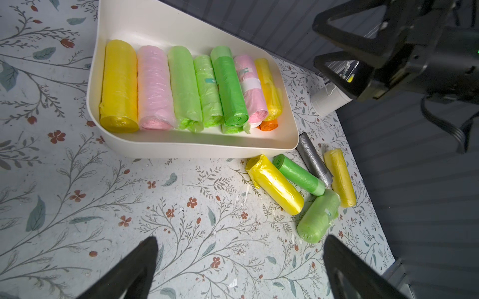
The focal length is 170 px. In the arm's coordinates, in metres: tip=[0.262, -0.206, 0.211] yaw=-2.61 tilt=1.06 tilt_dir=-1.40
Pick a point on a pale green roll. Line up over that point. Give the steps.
Pale green roll: pixel (188, 113)
Where the gripper would land: (168, 244)
Error right in the picture ≈ -0.012 m (as if seen from straight overhead; perspective puts the point's pixel right of the landing spot)
Error up in the picture ≈ 0.177 m
Picture right, in the arm's axes = (cos(yaw), sin(yaw)) = (cos(-2.61), sin(-2.61)) = (-0.862, -0.507)
Picture up, in the arm's axes = (-sin(yaw), cos(yaw)) = (0.507, -0.862)
Move = error right · picture right + error up · picture up = -0.012 · (-0.862, -0.507) + 0.177 · (0.507, -0.862) = (0.100, -0.146) m
New position = tip + move = (0.262, -0.206) + (0.100, -0.146) = (0.362, -0.352) m
Distance to move = √(0.100² + (-0.146)²) = 0.177 m
Lined up already (within 0.02 m)? 0.177 ≥ 0.02, so no
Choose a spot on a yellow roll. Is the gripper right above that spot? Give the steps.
Yellow roll: pixel (267, 177)
Where the gripper would land: (168, 244)
Error right in the picture ≈ 0.155 m
Error up in the picture ≈ 0.108 m
Picture right, in the arm's axes = (cos(yaw), sin(yaw)) = (cos(-2.61), sin(-2.61)) = (-0.862, -0.507)
Picture up, in the arm's axes = (-sin(yaw), cos(yaw)) = (0.507, -0.862)
Move = error right · picture right + error up · picture up = 0.155 · (-0.862, -0.507) + 0.108 · (0.507, -0.862) = (-0.079, -0.172) m
New position = tip + move = (0.262, -0.206) + (-0.079, -0.172) = (0.183, -0.378) m
Distance to move = √((-0.079)² + (-0.172)²) = 0.189 m
Lined up (within 0.02 m)? 0.189 ≥ 0.02, so no
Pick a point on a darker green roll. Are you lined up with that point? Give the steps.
Darker green roll: pixel (297, 175)
Where the gripper would land: (168, 244)
Error right in the picture ≈ 0.254 m
Error up in the picture ≈ 0.132 m
Picture right, in the arm's axes = (cos(yaw), sin(yaw)) = (cos(-2.61), sin(-2.61)) = (-0.862, -0.507)
Picture up, in the arm's axes = (-sin(yaw), cos(yaw)) = (0.507, -0.862)
Move = error right · picture right + error up · picture up = 0.254 · (-0.862, -0.507) + 0.132 · (0.507, -0.862) = (-0.152, -0.243) m
New position = tip + move = (0.262, -0.206) + (-0.152, -0.243) = (0.110, -0.449) m
Distance to move = √((-0.152)² + (-0.243)²) = 0.287 m
Lined up (within 0.02 m)? 0.287 ≥ 0.02, so no
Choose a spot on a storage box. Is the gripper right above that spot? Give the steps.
Storage box: pixel (140, 22)
Where the gripper would land: (168, 244)
Error right in the picture ≈ -0.120 m
Error up in the picture ≈ 0.338 m
Picture right, in the arm's axes = (cos(yaw), sin(yaw)) = (cos(-2.61), sin(-2.61)) = (-0.862, -0.507)
Picture up, in the arm's axes = (-sin(yaw), cos(yaw)) = (0.507, -0.862)
Move = error right · picture right + error up · picture up = -0.120 · (-0.862, -0.507) + 0.338 · (0.507, -0.862) = (0.275, -0.231) m
New position = tip + move = (0.262, -0.206) + (0.275, -0.231) = (0.537, -0.437) m
Distance to move = √(0.275² + (-0.231)²) = 0.359 m
Lined up (within 0.02 m)? 0.359 ≥ 0.02, so no
